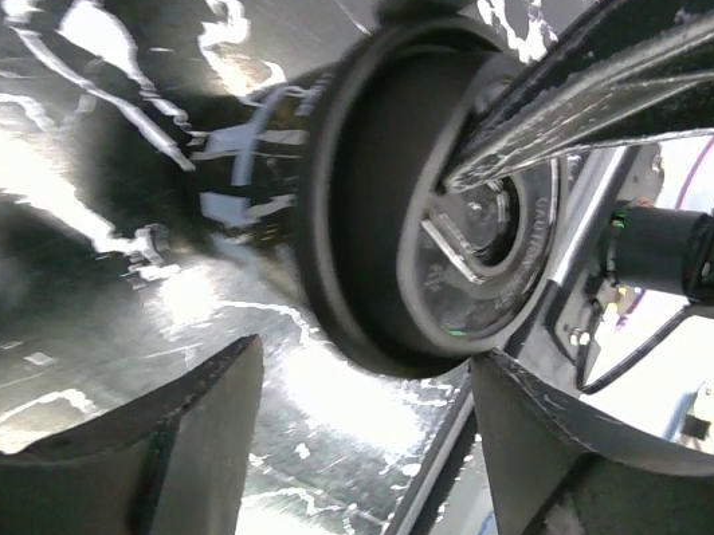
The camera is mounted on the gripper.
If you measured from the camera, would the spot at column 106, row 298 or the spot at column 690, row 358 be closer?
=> It's the spot at column 106, row 298.
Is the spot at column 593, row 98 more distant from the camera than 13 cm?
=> No
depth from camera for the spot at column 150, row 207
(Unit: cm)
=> 17.7 cm.
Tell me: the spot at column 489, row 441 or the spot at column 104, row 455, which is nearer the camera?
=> The spot at column 104, row 455 is nearer the lens.
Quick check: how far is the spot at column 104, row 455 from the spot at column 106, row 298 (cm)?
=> Estimated: 11.8 cm.
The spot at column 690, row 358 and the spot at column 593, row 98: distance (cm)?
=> Roughly 68.9 cm in a straight line.
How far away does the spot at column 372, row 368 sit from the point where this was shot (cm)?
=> About 11.9 cm.
